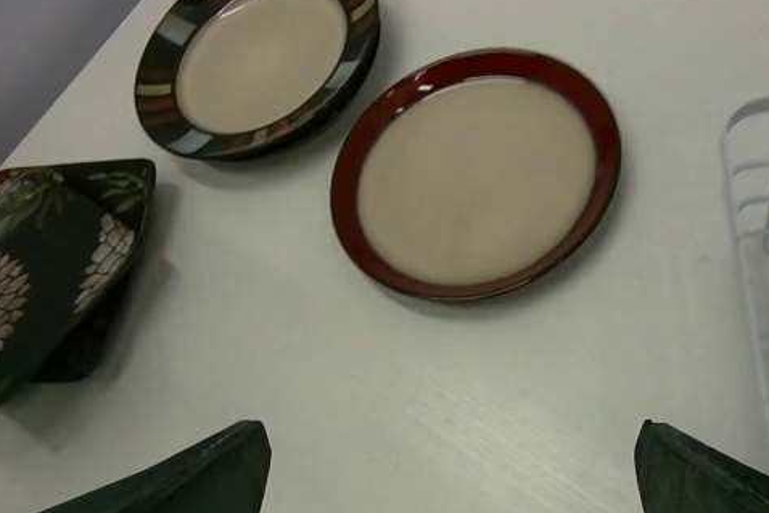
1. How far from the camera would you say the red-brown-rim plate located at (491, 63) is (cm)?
Around 46 cm.
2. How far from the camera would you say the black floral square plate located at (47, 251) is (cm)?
Around 51 cm.
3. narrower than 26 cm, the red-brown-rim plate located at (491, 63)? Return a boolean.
True
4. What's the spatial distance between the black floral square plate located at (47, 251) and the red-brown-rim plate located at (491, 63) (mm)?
Around 383 mm.
